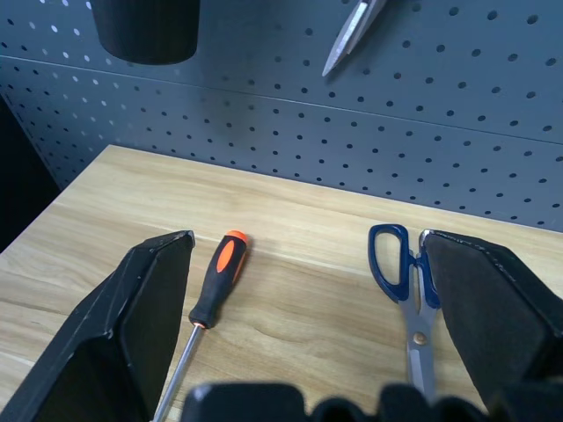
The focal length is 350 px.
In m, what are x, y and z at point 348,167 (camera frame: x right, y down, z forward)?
(0.069, -0.046, 0.354)

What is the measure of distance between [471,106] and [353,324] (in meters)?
0.197

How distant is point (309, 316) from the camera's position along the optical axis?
279 millimetres

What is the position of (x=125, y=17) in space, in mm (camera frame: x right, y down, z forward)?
(-92, -116, 203)

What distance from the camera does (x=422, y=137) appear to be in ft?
1.000

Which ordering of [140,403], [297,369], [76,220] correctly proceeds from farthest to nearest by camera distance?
[76,220], [297,369], [140,403]

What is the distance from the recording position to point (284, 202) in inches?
14.28

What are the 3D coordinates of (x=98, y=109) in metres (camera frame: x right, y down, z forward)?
(-0.212, -0.121, 0.402)

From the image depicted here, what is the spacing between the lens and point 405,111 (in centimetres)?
29.1

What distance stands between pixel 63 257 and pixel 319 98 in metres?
0.276

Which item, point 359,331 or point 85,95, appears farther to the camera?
point 85,95

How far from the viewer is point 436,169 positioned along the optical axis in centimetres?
32.5

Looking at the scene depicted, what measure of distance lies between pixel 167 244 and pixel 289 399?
51 mm

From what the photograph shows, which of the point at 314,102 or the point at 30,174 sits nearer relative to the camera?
the point at 314,102

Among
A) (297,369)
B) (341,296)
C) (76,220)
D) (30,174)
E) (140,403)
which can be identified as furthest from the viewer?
(30,174)

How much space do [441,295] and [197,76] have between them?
0.993 feet

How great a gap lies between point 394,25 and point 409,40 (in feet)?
0.051

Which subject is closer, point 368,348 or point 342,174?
point 368,348

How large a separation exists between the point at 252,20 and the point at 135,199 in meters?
0.214

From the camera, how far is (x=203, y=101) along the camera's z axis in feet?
1.141

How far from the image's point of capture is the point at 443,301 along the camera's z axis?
0.311ft

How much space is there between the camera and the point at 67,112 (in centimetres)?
42.2

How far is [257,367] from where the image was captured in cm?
25.2
